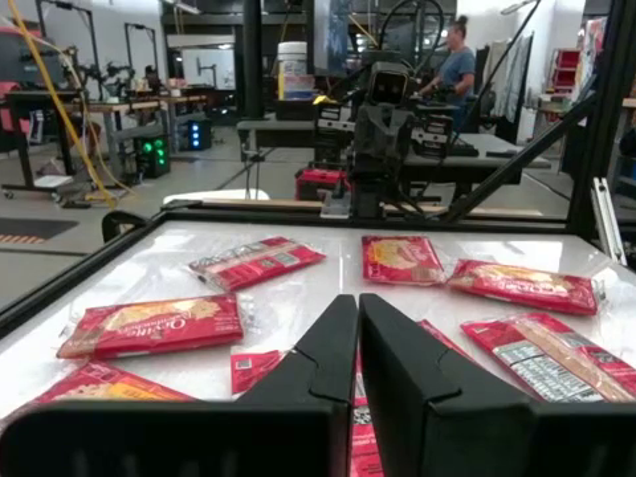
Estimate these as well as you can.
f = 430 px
[request] Depth estimate for the spot at pixel (269,90), please. Give it in cm. Just the number.
[reply] 135.6
[request] Give the depth of the spot at pixel (187,327) relative to the camera. Give it in cm. Just the number.
[reply] 40.3
[request] am i right that the spot at pixel (312,382) is further from camera than the spot at pixel (268,118)
True or false?
[reply] false
[request] Estimate the true distance between the spot at pixel (184,268) and the spot at pixel (338,371). Give it in cm. Just the number.
[reply] 54.4
[request] How far does the camera sit from the spot at pixel (5,219), in cm? Just the number.
[reply] 335.4
[request] At what distance from the camera does the spot at pixel (338,371) appear, in cm? Just the number.
[reply] 6.5
[request] Tell me the distance between the camera and the spot at pixel (184,268). Give it in cm. Just the number.
[reply] 57.8
